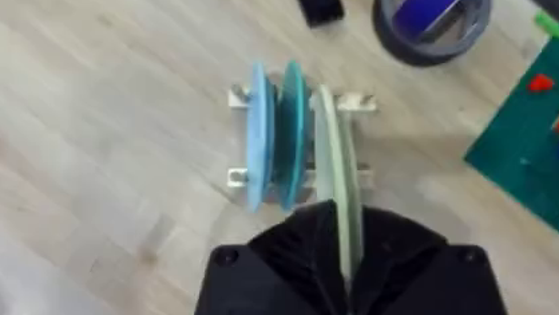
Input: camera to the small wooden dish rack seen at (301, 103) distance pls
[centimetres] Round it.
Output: 33 cm
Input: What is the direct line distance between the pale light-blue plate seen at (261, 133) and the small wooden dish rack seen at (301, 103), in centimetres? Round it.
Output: 3 cm
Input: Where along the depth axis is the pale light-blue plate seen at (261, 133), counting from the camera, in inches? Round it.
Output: 13 in
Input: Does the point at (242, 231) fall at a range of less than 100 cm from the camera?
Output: yes
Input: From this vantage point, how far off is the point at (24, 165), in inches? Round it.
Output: 17 in
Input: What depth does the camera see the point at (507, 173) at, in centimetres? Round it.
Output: 43 cm
